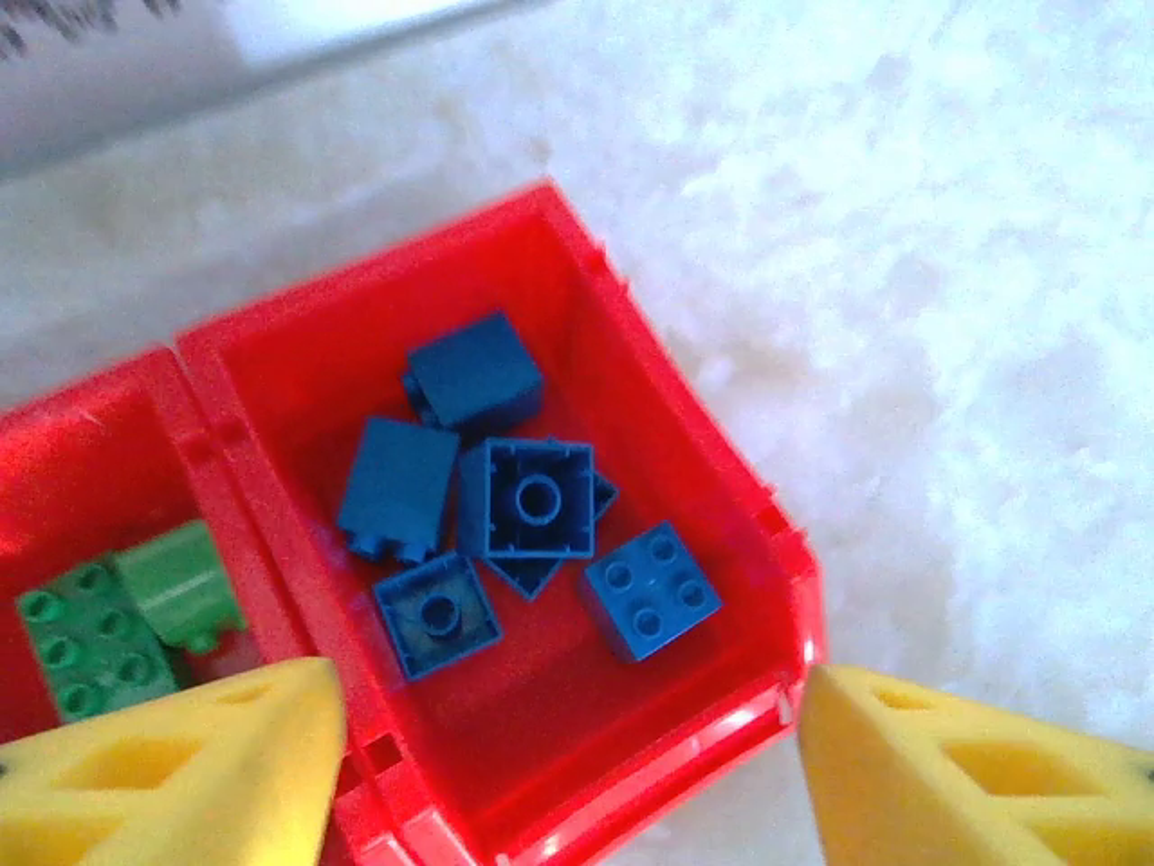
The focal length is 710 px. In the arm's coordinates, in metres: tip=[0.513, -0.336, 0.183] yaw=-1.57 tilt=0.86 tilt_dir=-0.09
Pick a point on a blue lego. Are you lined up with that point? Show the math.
Blue lego: pixel (646, 594)
Going straight down, the gripper lands at: (519, 723)
Gap right in the image ≈ 0.036 m
Gap up in the image ≈ 0.036 m
Image right, in the arm's axes = (cos(yaw), sin(yaw)) = (cos(-1.57), sin(-1.57)) = (0.001, -1.000)
Image up, in the arm's axes = (-sin(yaw), cos(yaw)) = (1.000, 0.001)
Move = gap right × image right + gap up × image up = 0.036 × (0.001, -1.000) + 0.036 × (1.000, 0.001) = (0.036, -0.036) m
Goal = tip + move = (0.513, -0.336) + (0.036, -0.036) = (0.549, -0.372) m
Length of the move = √(0.036² + (-0.036)²) = 0.051 m
Lined up (within 0.02 m)? 0.051 ≥ 0.02, so no
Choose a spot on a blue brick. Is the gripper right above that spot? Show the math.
Blue brick: pixel (435, 605)
Going straight down, the gripper lands at: (519, 723)
Gap right in the image ≈ -0.029 m
Gap up in the image ≈ 0.035 m
Image right, in the arm's axes = (cos(yaw), sin(yaw)) = (cos(-1.57), sin(-1.57)) = (0.001, -1.000)
Image up, in the arm's axes = (-sin(yaw), cos(yaw)) = (1.000, 0.001)
Move = gap right × image right + gap up × image up = -0.029 × (0.001, -1.000) + 0.035 × (1.000, 0.001) = (0.035, 0.029) m
Goal = tip + move = (0.513, -0.336) + (0.035, 0.029) = (0.548, -0.307) m
Length of the move = √(0.035² + 0.029²) = 0.045 m
Lined up (within 0.02 m)? 0.045 ≥ 0.02, so no
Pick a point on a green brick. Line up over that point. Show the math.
Green brick: pixel (101, 659)
Going straight down, the gripper lands at: (519, 723)
Gap right in the image ≈ -0.128 m
Gap up in the image ≈ 0.015 m
Image right, in the arm's axes = (cos(yaw), sin(yaw)) = (cos(-1.57), sin(-1.57)) = (0.001, -1.000)
Image up, in the arm's axes = (-sin(yaw), cos(yaw)) = (1.000, 0.001)
Move = gap right × image right + gap up × image up = -0.128 × (0.001, -1.000) + 0.015 × (1.000, 0.001) = (0.015, 0.128) m
Goal = tip + move = (0.513, -0.336) + (0.015, 0.128) = (0.528, -0.208) m
Length of the move = √(0.015² + 0.128²) = 0.129 m
Lined up before moving (within 0.02 m)? 0.129 ≥ 0.02, so no
